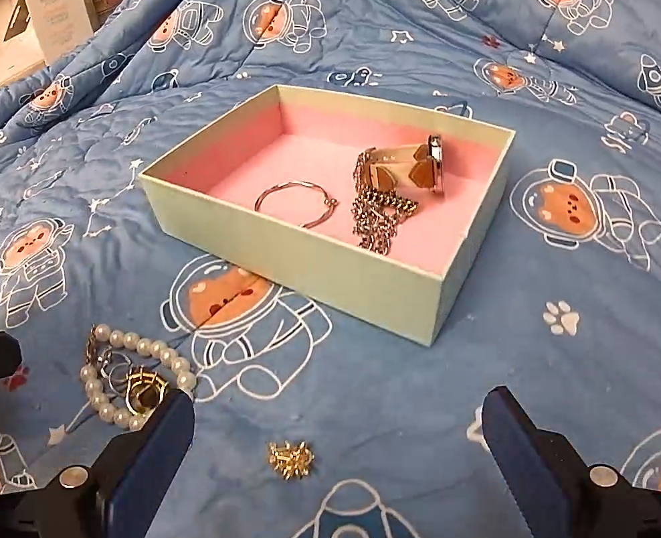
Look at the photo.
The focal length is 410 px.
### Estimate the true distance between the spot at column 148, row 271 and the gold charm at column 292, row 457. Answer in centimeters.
Looks like 15.1 centimeters.

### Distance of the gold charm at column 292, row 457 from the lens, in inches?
Roughly 6.1 inches from the viewpoint.

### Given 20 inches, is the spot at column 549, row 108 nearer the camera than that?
Yes

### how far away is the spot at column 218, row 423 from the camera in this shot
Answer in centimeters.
16.9 centimeters.

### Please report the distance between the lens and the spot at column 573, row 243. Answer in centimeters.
Its depth is about 21.8 centimeters.

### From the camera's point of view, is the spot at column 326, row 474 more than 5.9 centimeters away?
Yes

